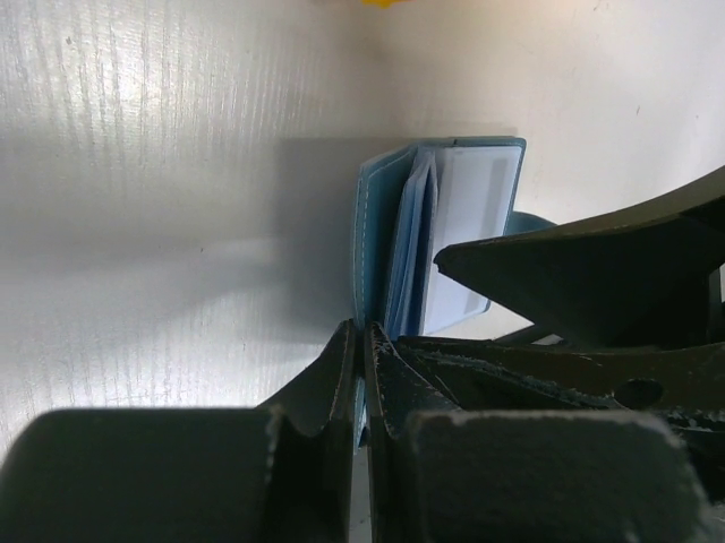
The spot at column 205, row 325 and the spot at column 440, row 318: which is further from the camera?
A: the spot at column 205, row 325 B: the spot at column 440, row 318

B

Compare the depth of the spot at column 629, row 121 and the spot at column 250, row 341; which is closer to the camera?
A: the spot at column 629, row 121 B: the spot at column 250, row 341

B

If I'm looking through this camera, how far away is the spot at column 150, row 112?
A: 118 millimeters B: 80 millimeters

A

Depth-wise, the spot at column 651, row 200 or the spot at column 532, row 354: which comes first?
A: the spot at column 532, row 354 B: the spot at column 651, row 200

A

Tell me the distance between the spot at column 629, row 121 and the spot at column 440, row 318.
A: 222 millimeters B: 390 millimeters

A

